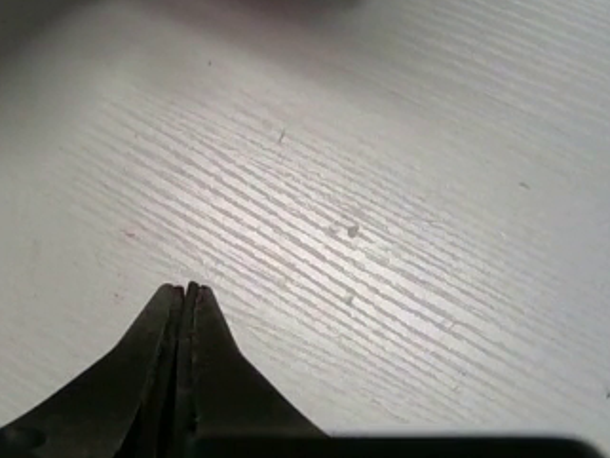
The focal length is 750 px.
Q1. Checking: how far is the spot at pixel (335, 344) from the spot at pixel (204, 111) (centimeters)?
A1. roughly 9.3 cm

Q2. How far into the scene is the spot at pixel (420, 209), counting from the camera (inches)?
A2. roughly 9.8 in

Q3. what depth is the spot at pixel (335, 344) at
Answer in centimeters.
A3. roughly 24.0 cm

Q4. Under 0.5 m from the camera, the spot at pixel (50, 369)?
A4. yes

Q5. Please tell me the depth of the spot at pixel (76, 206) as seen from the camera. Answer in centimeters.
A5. roughly 25.3 cm

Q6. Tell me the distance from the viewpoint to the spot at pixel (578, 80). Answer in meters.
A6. roughly 0.260 m

